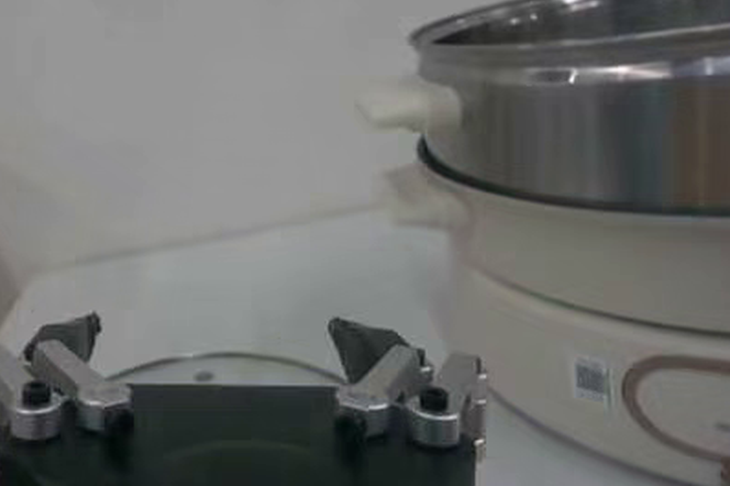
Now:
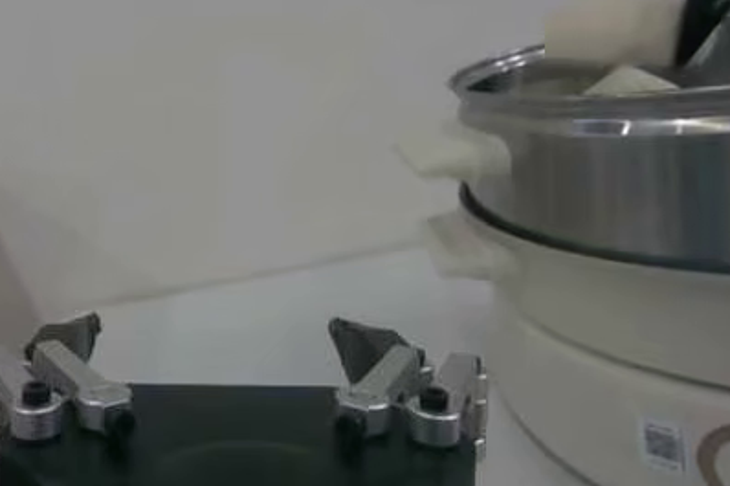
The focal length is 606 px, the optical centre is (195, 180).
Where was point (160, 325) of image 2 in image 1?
[131, 281]
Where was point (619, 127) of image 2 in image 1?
[566, 75]
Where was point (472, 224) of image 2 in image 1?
[427, 176]
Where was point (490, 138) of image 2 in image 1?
[443, 89]
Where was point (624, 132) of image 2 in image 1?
[571, 80]
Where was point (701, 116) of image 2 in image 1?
[641, 63]
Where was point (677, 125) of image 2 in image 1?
[619, 72]
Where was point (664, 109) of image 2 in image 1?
[608, 56]
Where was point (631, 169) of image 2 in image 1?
[574, 116]
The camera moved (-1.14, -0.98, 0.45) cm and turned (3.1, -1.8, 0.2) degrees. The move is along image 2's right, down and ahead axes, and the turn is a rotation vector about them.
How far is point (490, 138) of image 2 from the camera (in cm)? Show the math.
Same point in image 1: (443, 89)
Lens distortion: small
Without the rotation = (443, 89) rotated by (-3.1, 1.8, -0.2) degrees = (464, 120)
Parallax in x = 464 - 490 = -26 px
Pixels from centre = 464 - 195 = 269 px
Depth = (focal length * move right - pixels from centre * move ahead) / parallax = (606 * (-1.14) - 269 * 0.45) / (-26) = (-690.84 - 121.05) / (-26) = -811.89 / (-26) = 31.2 cm
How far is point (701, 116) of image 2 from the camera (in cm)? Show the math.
Same point in image 1: (641, 63)
Lens distortion: too large to triangulate
Depth by eye: about 23.5 cm
